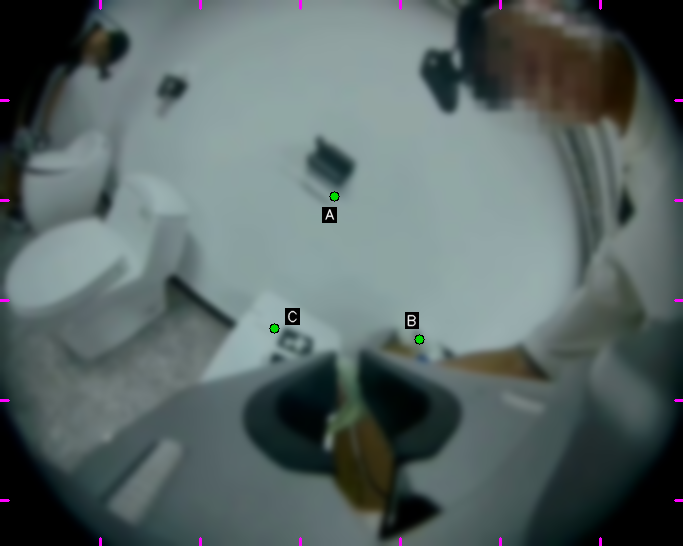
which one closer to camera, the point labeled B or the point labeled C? The point labeled C
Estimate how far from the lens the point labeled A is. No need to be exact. 634mm
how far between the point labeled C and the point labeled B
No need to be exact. 748mm
